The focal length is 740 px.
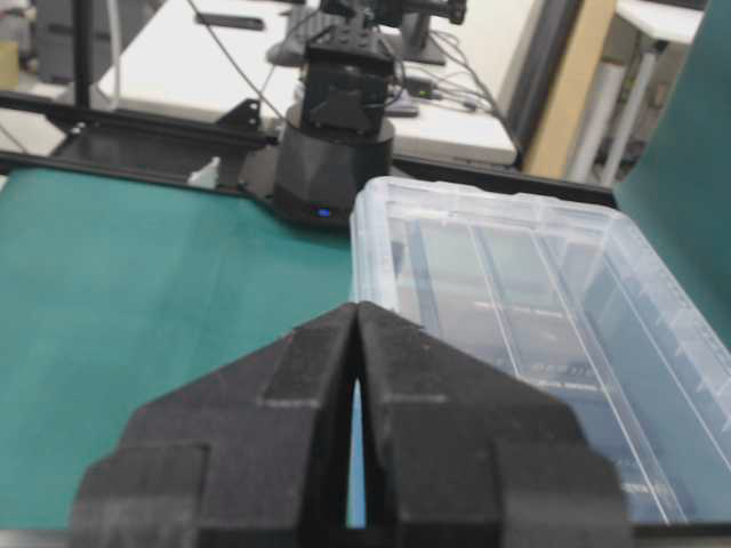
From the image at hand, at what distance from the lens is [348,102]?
0.657 m

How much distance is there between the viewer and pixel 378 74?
64.6 cm

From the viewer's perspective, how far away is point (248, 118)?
37.86 inches

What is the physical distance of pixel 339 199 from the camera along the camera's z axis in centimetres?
71.1

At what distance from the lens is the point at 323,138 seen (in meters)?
0.681

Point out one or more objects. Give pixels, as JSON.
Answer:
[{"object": "lid", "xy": [514, 287]}]

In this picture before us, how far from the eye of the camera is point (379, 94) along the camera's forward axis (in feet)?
2.142

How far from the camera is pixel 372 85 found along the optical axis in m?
0.647

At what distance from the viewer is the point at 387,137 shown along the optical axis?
0.703m
